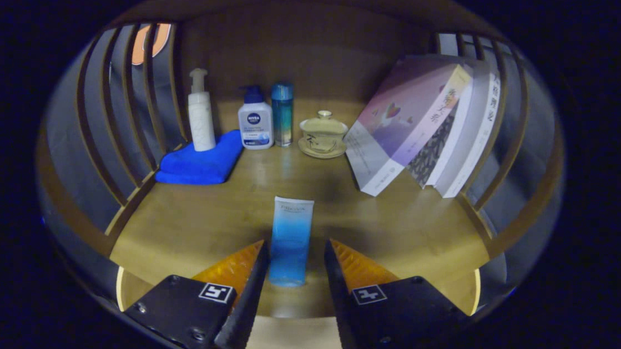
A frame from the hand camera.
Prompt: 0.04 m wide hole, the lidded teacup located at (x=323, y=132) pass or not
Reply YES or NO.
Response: NO

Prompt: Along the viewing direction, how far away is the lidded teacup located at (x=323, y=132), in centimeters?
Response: Roughly 27.4 cm.

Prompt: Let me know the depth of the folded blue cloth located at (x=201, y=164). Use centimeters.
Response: Around 24.6 cm.

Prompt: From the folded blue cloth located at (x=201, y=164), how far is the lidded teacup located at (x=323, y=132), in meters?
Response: Around 0.201 m, point to point.

